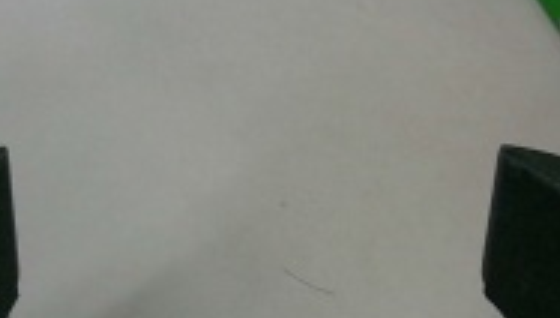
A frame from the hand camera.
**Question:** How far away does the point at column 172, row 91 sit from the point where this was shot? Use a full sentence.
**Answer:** The camera sees the point at column 172, row 91 at a depth of 7.1 inches.

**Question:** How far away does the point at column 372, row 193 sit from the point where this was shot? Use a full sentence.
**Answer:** The camera sees the point at column 372, row 193 at a depth of 7.4 inches.

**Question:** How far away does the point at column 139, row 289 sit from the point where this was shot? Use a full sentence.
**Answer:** The camera sees the point at column 139, row 289 at a depth of 5.7 inches.

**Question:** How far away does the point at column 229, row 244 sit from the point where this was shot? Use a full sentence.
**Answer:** The camera sees the point at column 229, row 244 at a depth of 6.3 inches.

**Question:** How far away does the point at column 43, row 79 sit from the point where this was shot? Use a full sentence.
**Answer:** The camera sees the point at column 43, row 79 at a depth of 6.6 inches.

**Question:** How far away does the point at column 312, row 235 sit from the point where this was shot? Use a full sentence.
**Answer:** The camera sees the point at column 312, row 235 at a depth of 6.7 inches.

